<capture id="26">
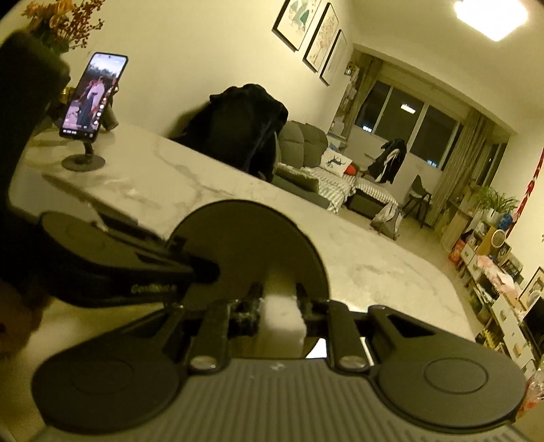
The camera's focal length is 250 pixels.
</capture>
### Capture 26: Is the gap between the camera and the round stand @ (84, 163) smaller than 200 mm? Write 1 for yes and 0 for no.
0

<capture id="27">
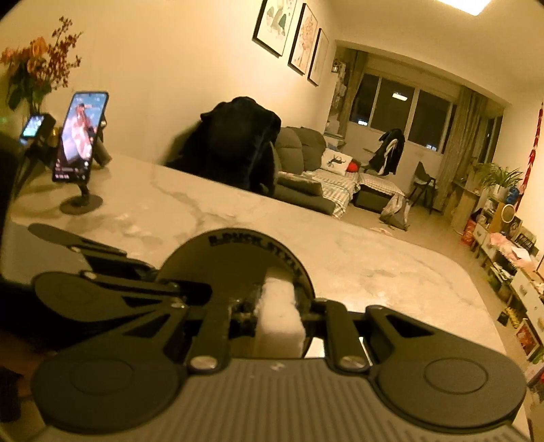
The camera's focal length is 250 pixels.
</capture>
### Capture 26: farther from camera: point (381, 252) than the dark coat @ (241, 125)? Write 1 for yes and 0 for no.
0

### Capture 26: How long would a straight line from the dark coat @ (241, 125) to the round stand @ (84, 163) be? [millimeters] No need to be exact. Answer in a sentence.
I get 847 mm.

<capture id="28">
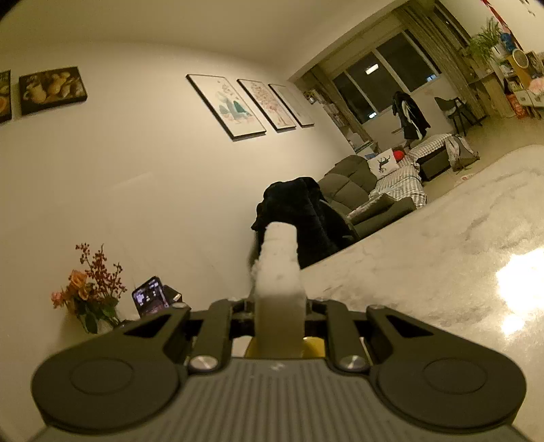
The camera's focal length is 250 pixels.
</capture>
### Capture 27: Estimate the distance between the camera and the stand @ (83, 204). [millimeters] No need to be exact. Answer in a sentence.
The depth is 372 mm.

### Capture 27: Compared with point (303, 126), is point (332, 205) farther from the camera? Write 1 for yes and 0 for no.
0

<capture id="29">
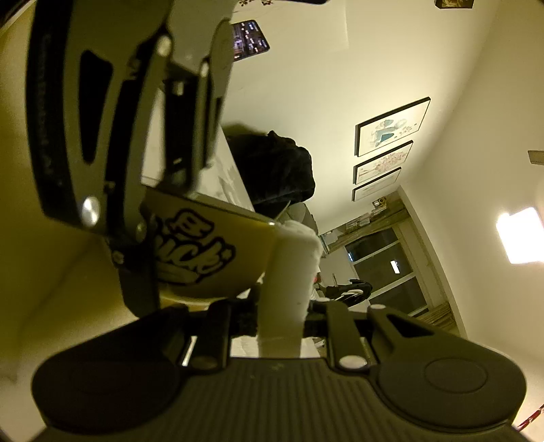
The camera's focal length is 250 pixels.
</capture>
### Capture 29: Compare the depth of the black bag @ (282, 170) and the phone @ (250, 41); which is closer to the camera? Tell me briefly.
The phone.

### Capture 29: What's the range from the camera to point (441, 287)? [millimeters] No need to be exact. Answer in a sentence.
It's about 3912 mm away.

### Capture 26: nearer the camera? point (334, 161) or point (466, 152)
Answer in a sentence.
It's point (334, 161).

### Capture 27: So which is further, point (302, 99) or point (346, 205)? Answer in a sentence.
Point (302, 99) is the more distant one.

